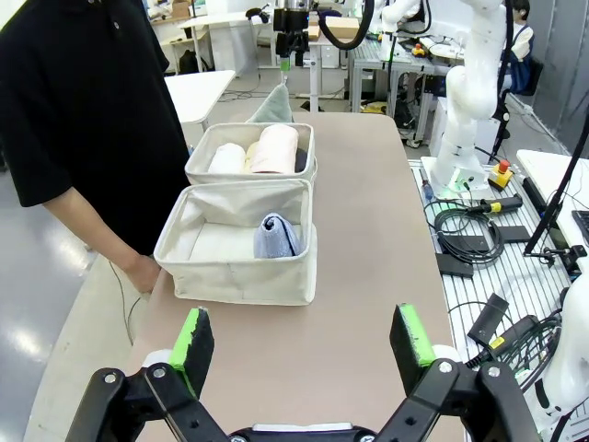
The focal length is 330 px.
Between the blue towel near <277, 236> and the spot at <40, 226>, the one closer to the camera is the blue towel near <277, 236>.
The spot at <310, 407> lies at roughly 480 millimetres from the camera.
The real-world distance between the blue towel near <277, 236> and the spot at <24, 333> is approximately 2002 millimetres.
Between the spot at <64, 411> and the spot at <569, 325>, the more distant from the lens is the spot at <64, 411>.
Between the spot at <282, 302> and the spot at <24, 333>, the lens is nearest to the spot at <282, 302>.
The spot at <301, 299> lies at roughly 603 millimetres from the camera.
Straight-line distance, the spot at <40, 226> to the spot at <569, 325>: 3033 millimetres.
